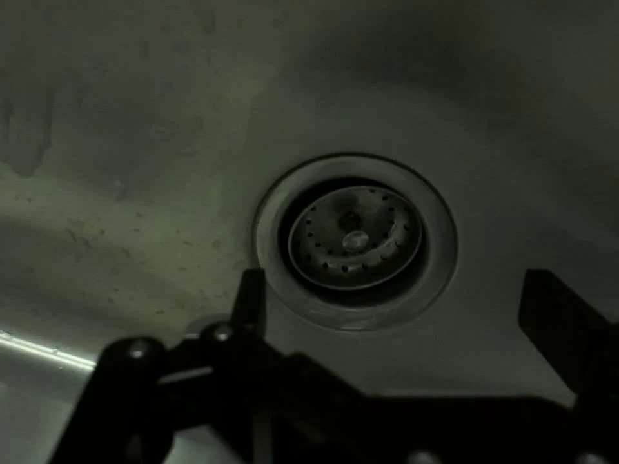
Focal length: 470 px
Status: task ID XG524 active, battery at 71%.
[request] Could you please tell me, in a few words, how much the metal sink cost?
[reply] Sorry, the photo can't show that.
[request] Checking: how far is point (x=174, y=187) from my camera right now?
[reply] 0.266 metres
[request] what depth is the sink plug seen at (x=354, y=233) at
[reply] 0.282 metres
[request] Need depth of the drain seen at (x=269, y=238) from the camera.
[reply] 0.276 metres
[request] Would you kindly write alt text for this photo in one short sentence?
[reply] A robot gripper's dark fingers reach over a metal sink with a round strainer in its drain.
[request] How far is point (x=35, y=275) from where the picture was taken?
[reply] 0.304 metres
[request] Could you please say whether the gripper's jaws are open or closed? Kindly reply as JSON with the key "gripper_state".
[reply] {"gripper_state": "open"}
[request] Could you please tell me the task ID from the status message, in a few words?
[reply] The task ID is XG524.
